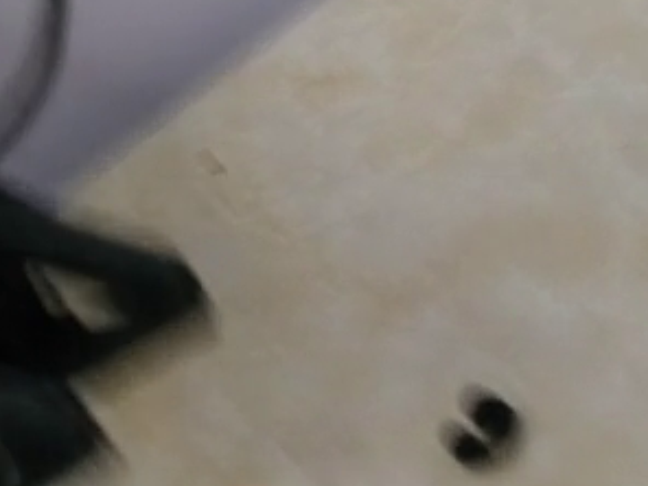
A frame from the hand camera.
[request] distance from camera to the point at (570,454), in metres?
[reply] About 0.375 metres
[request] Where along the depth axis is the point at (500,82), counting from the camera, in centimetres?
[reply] About 53.8 centimetres
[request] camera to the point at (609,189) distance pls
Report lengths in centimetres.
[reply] About 44.7 centimetres
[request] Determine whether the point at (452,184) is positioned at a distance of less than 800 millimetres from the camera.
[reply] Yes
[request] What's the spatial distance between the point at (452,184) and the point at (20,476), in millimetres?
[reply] About 344 millimetres
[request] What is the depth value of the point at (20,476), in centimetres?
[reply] About 18.8 centimetres
